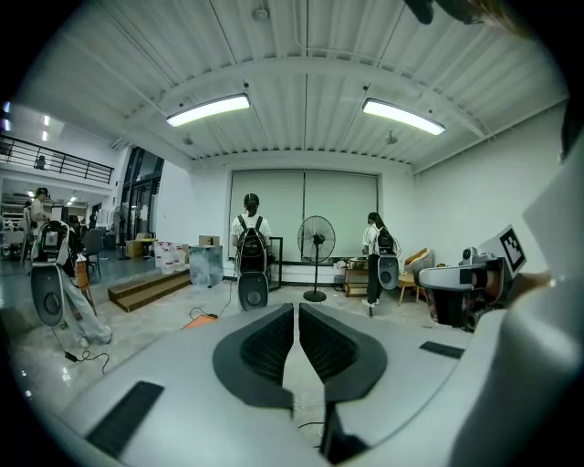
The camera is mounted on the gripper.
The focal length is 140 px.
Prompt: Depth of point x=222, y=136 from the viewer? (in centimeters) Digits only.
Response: 215.8

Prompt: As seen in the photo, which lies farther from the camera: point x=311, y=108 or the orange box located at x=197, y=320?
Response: point x=311, y=108

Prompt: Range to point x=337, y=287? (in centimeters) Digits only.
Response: 269.1

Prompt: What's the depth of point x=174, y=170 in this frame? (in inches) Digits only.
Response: 119.7

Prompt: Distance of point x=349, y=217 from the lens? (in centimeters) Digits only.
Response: 300.6

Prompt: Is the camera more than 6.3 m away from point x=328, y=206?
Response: No

